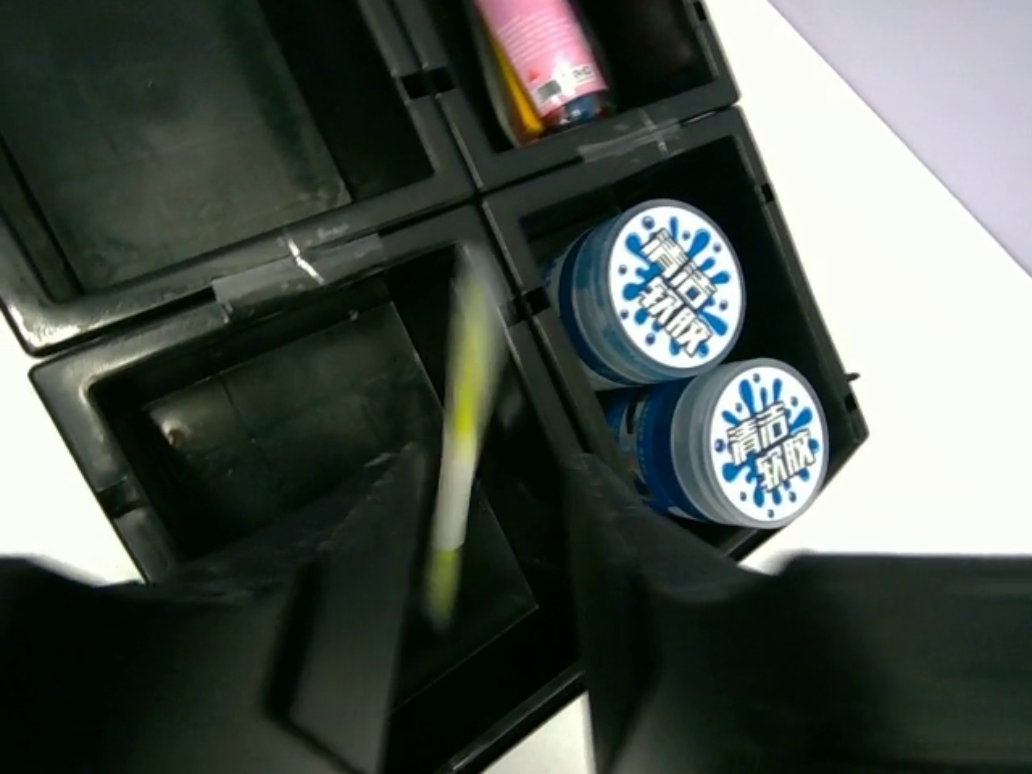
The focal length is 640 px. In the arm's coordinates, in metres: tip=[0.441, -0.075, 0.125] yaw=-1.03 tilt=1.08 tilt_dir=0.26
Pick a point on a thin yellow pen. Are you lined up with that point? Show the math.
Thin yellow pen: at (460, 436)
Spot straight below the gripper: (375, 466)
Gap right in the picture ≈ 0.019 m
Gap up in the picture ≈ 0.010 m
Picture right, in the arm's axes = (cos(yaw), sin(yaw)) = (cos(-1.03), sin(-1.03)) = (0.515, -0.857)
Picture up, in the arm's axes = (-sin(yaw), cos(yaw)) = (0.857, 0.515)
Move = gap right × picture right + gap up × picture up = 0.019 × (0.515, -0.857) + 0.010 × (0.857, 0.515) = (0.018, -0.011) m
New position = tip + move = (0.441, -0.075) + (0.018, -0.011) = (0.459, -0.086) m
Length of the move = √(0.018² + (-0.011)²) = 0.021 m
Lined up (within 0.02 m)? 0.021 ≥ 0.02, so no
